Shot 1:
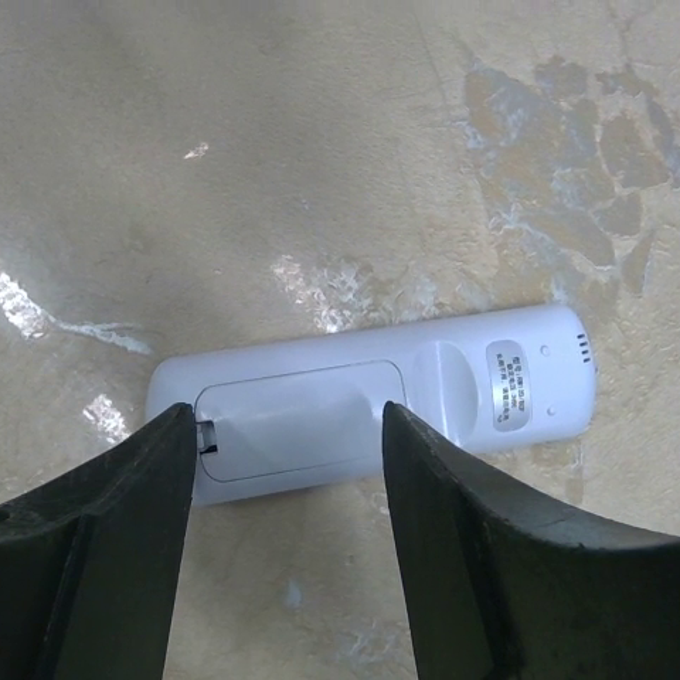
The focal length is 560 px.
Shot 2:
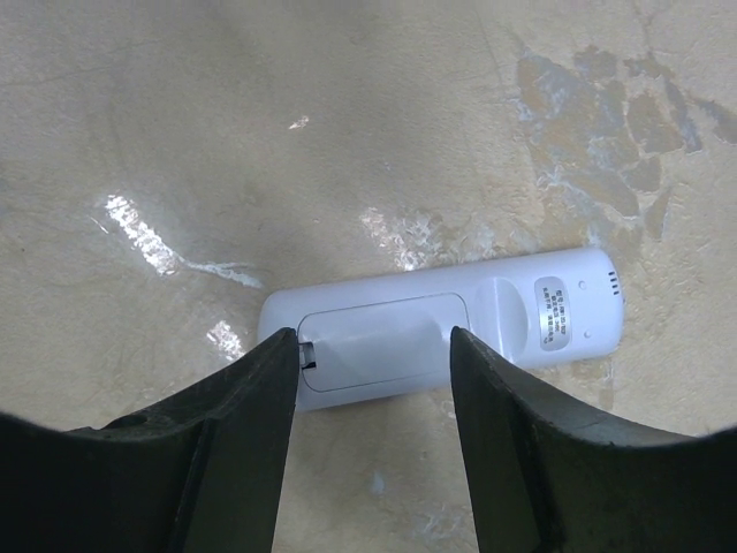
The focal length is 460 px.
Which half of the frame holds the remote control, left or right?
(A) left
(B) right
B
